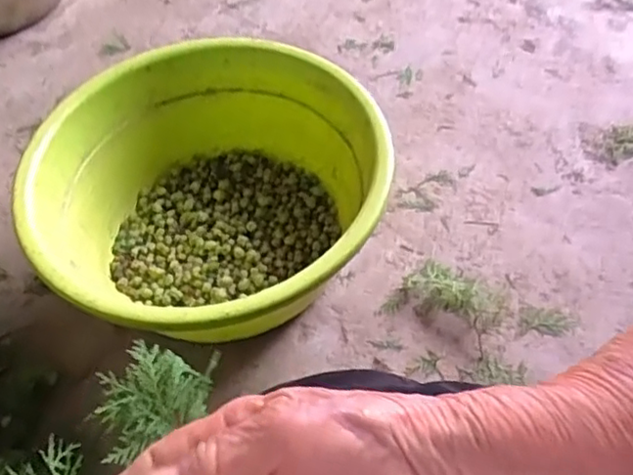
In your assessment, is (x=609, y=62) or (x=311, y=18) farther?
(x=311, y=18)

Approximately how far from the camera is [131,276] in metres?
0.87

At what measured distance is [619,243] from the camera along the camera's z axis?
34.47 inches

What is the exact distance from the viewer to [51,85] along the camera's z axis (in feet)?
3.75

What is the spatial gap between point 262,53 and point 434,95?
1.140ft

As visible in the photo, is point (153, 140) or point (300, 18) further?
point (300, 18)

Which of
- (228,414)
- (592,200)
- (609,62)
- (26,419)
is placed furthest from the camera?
(609,62)

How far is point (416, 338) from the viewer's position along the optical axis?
81.2 centimetres

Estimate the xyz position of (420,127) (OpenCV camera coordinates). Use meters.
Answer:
(0.172, -0.183, 1.038)

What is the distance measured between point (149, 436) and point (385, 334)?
391 millimetres

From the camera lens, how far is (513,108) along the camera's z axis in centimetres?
104.4

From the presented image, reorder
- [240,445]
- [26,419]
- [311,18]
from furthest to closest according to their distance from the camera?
1. [311,18]
2. [26,419]
3. [240,445]

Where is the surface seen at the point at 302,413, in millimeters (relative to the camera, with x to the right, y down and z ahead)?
(-5, 67, 237)

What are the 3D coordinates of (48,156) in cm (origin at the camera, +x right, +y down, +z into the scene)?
(-33.8, -10.2, 78.6)

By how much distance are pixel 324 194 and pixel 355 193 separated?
106 mm

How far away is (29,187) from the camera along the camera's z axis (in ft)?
2.44

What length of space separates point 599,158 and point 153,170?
27.07 inches

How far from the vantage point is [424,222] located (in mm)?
914

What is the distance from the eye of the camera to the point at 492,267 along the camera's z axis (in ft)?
2.85

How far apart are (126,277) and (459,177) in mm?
511

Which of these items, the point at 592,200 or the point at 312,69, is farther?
the point at 592,200

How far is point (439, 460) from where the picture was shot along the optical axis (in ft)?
0.79

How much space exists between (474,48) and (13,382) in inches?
36.15
